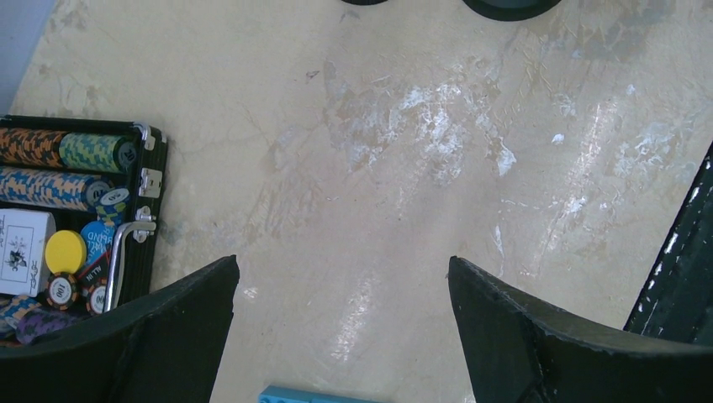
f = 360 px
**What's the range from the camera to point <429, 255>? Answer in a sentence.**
Point <429, 255> sits about 33.0 cm away.

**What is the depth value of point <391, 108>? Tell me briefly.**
34.6 cm, roughly.

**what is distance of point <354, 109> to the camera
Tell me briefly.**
35.4 cm, roughly.

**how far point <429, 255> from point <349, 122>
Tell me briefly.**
~14.8 cm

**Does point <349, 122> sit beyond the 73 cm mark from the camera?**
No.

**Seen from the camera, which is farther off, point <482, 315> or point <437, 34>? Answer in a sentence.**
Point <437, 34> sits farther back.

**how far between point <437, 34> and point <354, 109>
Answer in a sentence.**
That's roughly 10.6 cm.

